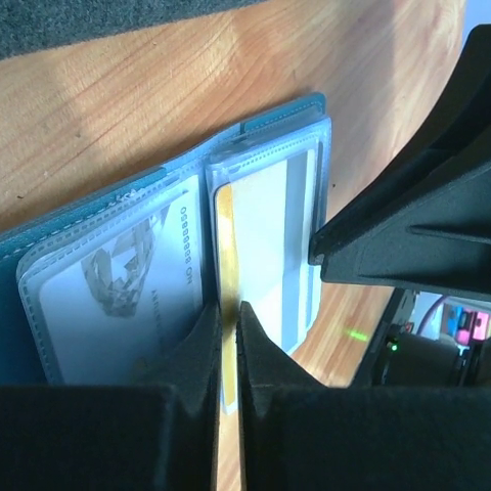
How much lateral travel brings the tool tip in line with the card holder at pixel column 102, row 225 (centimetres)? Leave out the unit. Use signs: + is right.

-2.8

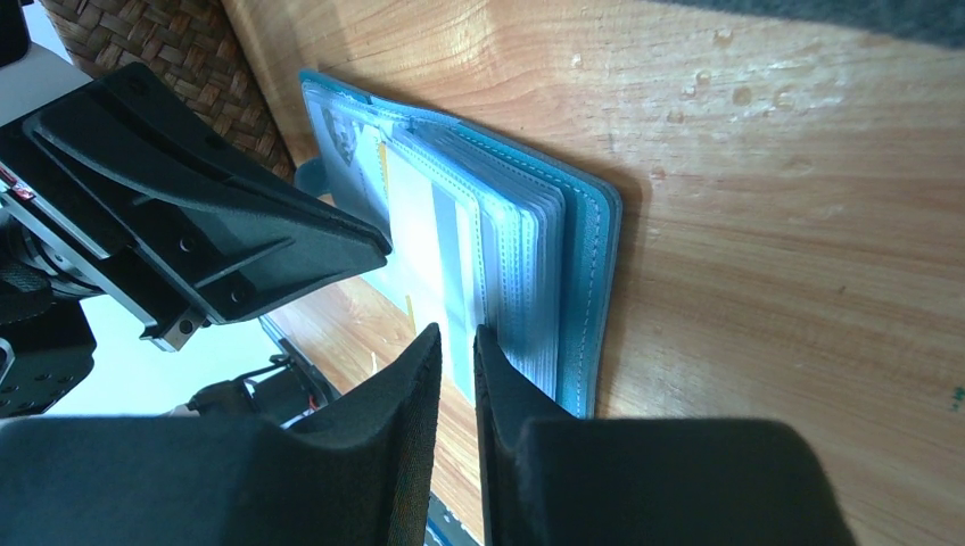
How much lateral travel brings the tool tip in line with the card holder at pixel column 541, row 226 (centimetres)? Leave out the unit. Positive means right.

2.0

